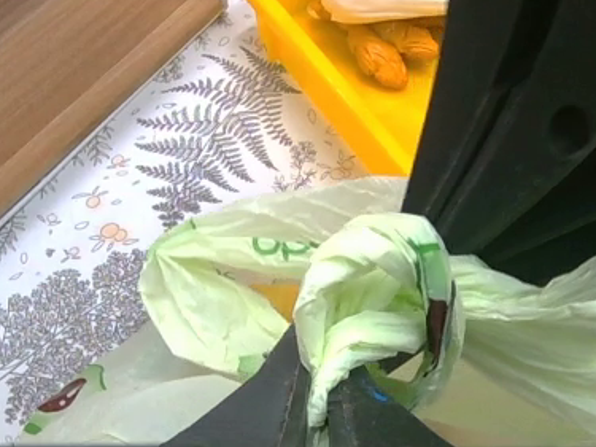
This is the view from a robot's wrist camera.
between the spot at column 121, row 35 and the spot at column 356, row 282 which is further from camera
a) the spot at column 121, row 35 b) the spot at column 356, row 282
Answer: a)
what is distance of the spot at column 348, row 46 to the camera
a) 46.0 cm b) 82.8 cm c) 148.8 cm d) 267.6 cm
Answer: a)
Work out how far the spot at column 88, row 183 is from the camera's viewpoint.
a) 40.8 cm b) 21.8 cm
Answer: a)
